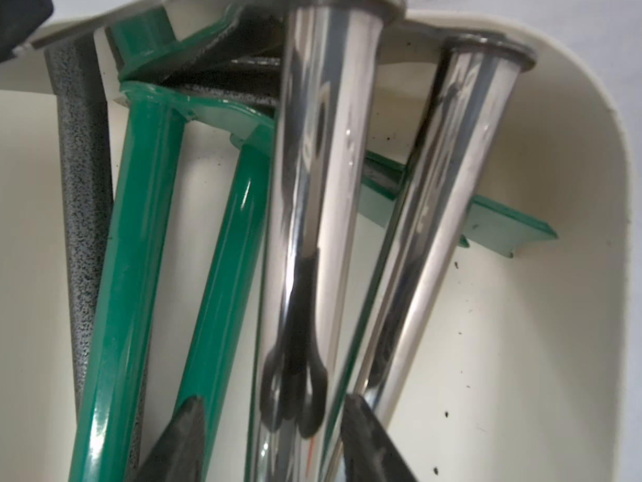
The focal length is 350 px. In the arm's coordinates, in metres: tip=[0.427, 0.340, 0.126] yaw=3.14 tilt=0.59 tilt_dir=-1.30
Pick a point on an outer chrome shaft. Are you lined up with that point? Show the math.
Outer chrome shaft: at (481, 65)
Where the gripper would land: (279, 412)
Error right in the picture ≈ 0.058 m
Error up in the picture ≈ 0.092 m
Picture right, in the arm's axes = (cos(yaw), sin(yaw)) = (cos(3.14), sin(3.14)) = (-1.000, 0.002)
Picture up, in the arm's axes = (-sin(yaw), cos(yaw)) = (-0.002, -1.000)
Move = error right × picture right + error up × picture up = 0.058 × (-1.000, 0.002) + 0.092 × (-0.002, -1.000) = (-0.058, -0.092) m
Target = tip + move = (0.427, 0.340) + (-0.058, -0.092) = (0.369, 0.248) m
Distance to move = √((-0.058)² + (-0.092)²) = 0.109 m
Lined up (within 0.02 m)? 0.109 ≥ 0.02, so no
